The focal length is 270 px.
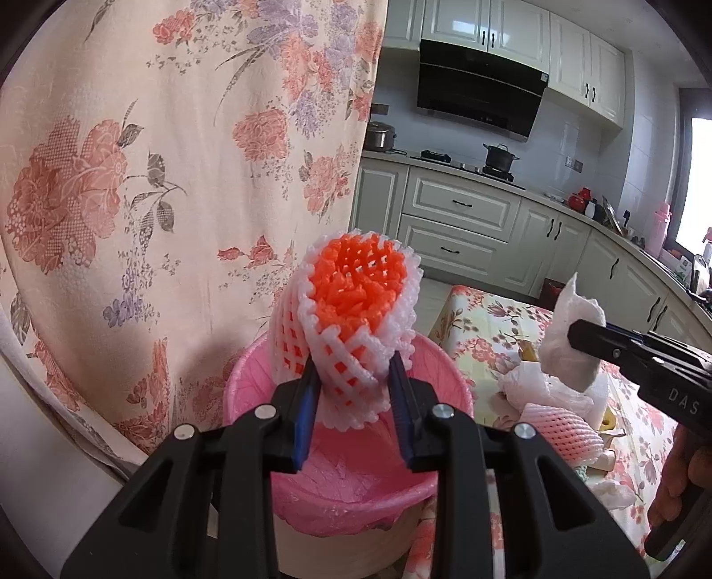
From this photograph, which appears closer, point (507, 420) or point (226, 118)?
point (226, 118)

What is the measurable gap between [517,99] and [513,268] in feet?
4.017

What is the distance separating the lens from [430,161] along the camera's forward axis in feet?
5.001

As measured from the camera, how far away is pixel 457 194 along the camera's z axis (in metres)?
1.525

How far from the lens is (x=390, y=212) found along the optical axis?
1717 mm

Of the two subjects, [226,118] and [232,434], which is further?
[226,118]

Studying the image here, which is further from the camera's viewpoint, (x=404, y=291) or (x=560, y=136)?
(x=560, y=136)

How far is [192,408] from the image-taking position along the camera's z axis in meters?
0.272

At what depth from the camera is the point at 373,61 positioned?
456 mm

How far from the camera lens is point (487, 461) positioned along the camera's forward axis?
61 mm

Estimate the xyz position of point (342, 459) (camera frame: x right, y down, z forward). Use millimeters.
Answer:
(-17, 237, 341)

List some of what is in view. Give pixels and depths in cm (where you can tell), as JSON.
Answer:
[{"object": "pink foam net", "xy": [564, 427]}, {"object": "pink-lined bin", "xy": [356, 472], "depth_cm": 33.0}, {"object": "floral curtain", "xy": [156, 179], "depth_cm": 17.2}]

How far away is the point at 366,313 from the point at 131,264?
18.5cm

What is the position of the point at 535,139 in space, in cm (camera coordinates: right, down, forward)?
(140.6, -119.9, 153.9)

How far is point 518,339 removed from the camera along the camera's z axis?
442 mm

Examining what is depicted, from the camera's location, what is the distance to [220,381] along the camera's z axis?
0.334 meters

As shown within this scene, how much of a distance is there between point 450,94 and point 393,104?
0.477 meters

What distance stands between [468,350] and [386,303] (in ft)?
1.195
